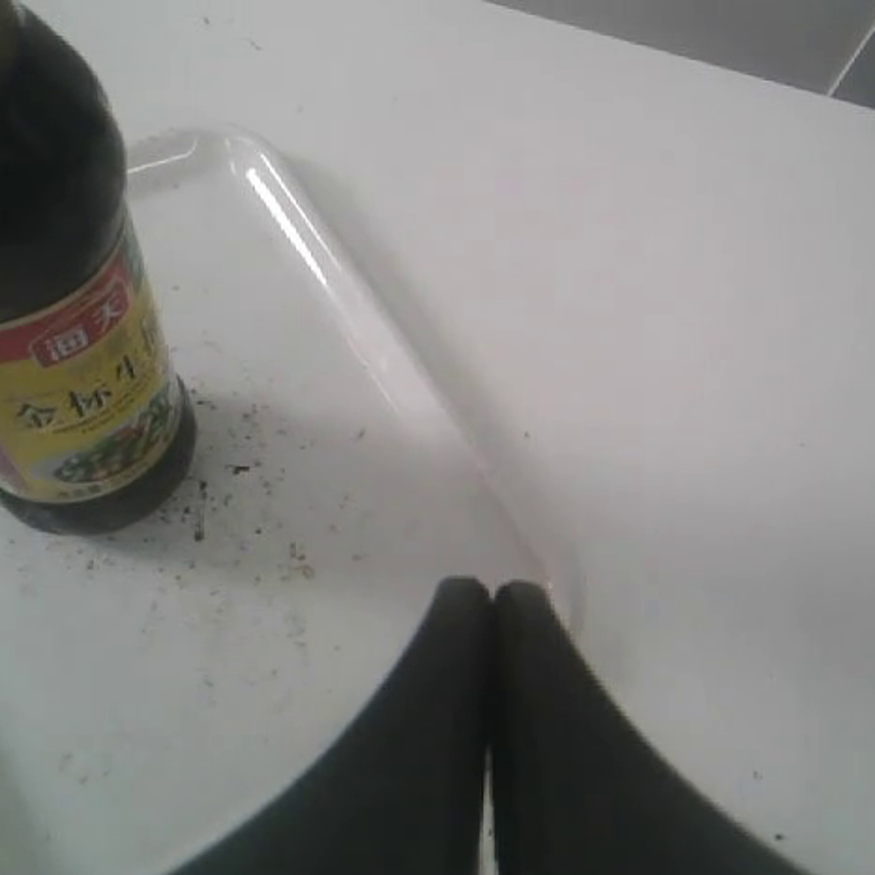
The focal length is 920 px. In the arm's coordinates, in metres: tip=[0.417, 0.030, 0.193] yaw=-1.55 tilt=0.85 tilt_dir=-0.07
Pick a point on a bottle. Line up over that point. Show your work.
Bottle: pixel (30, 345)
Spot straight below the gripper: (408, 797)
Error right in the picture ≈ -0.091 m
Error up in the picture ≈ 0.077 m
Picture right, in the arm's axes = (cos(yaw), sin(yaw)) = (cos(-1.55), sin(-1.55)) = (0.021, -1.000)
Picture up, in the arm's axes = (-sin(yaw), cos(yaw)) = (1.000, 0.021)
Move = error right * picture right + error up * picture up = -0.091 * (0.021, -1.000) + 0.077 * (1.000, 0.021) = (0.075, 0.093) m
Goal = tip + move = (0.417, 0.030) + (0.075, 0.093) = (0.492, 0.123) m
Length of the move = sqrt(0.075^2 + 0.093^2) = 0.119 m
Already lined up (within 0.02 m)? 0.119 >= 0.02, so no
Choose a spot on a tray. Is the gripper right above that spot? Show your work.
Tray: pixel (117, 694)
Spot straight below the gripper: (408, 797)
Error right in the picture ≈ -0.090 m
Error up in the picture ≈ 0.027 m
Picture right, in the arm's axes = (cos(yaw), sin(yaw)) = (cos(-1.55), sin(-1.55)) = (0.021, -1.000)
Picture up, in the arm's axes = (-sin(yaw), cos(yaw)) = (1.000, 0.021)
Move = error right * picture right + error up * picture up = -0.090 * (0.021, -1.000) + 0.027 * (1.000, 0.021) = (0.025, 0.091) m
Goal = tip + move = (0.417, 0.030) + (0.025, 0.091) = (0.442, 0.121) m
Length of the move = sqrt(0.025^2 + 0.091^2) = 0.094 m
Lined up (within 0.02 m)? 0.094 >= 0.02, so no
